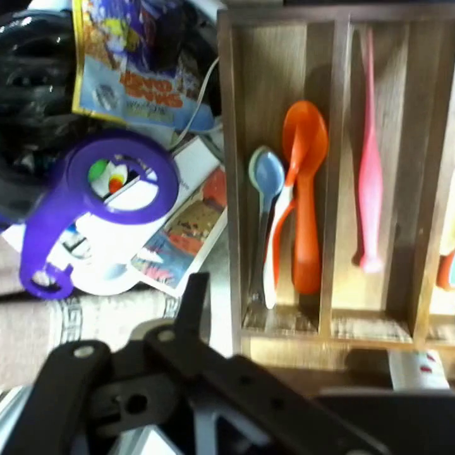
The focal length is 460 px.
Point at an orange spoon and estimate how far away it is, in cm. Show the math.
Position in the image: (304, 125)
Opposite edges: (304, 100), (304, 293)
Span in the image = 293 - 100 = 193 px
Physical span ~ 14.6 cm
Distance from the camera = focal length * physical span / span in the image = 460 * 14.6 / 193 = 34.8 cm
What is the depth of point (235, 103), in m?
0.31
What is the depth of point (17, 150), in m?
0.72
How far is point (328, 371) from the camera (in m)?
0.42
